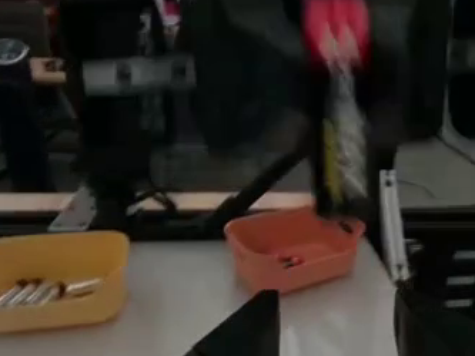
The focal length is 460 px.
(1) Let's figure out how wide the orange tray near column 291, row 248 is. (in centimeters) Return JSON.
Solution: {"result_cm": 15.9}
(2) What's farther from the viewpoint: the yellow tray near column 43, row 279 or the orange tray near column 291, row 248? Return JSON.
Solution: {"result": "orange tray"}
